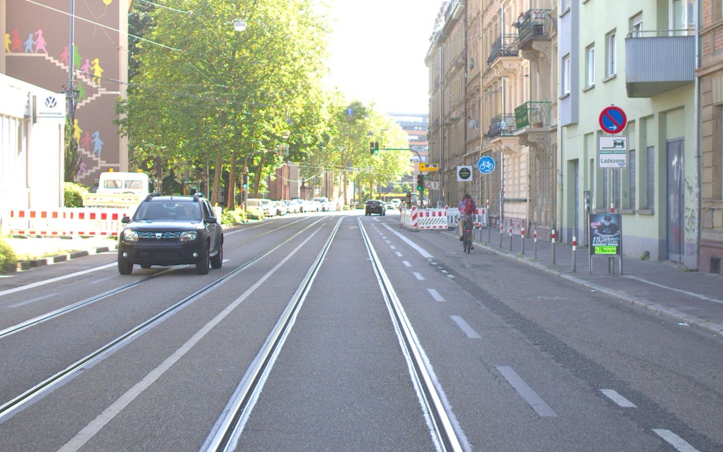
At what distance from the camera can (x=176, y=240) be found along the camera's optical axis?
92.8ft

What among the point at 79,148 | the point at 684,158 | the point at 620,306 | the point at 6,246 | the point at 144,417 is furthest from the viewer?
the point at 79,148

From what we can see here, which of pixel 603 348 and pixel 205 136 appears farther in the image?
pixel 205 136

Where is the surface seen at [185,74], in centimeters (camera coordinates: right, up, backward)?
(-988, 846, -7982)

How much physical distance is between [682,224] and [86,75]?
1648 inches

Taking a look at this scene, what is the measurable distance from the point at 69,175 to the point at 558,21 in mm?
22311

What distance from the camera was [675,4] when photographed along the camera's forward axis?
33.9 meters

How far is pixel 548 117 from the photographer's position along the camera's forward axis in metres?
56.7

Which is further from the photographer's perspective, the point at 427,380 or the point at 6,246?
the point at 6,246

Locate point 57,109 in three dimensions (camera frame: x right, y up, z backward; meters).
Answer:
(-12.07, 4.58, -56.45)

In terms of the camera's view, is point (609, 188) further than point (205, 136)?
No

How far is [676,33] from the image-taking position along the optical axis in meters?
33.9

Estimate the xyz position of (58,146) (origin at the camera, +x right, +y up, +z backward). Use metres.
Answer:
(-12.64, 3.28, -59.31)

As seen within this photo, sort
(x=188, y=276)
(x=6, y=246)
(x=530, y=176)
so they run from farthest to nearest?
1. (x=530, y=176)
2. (x=6, y=246)
3. (x=188, y=276)

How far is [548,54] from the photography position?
5490cm

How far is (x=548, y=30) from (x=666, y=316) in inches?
1396

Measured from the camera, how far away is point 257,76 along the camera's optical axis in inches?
3089

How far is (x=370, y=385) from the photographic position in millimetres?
11680

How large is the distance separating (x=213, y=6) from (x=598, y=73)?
120 ft

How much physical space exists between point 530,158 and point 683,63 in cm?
3238

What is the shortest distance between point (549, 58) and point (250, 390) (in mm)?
45077

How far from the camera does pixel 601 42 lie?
144ft

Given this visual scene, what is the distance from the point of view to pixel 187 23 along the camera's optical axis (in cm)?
7955
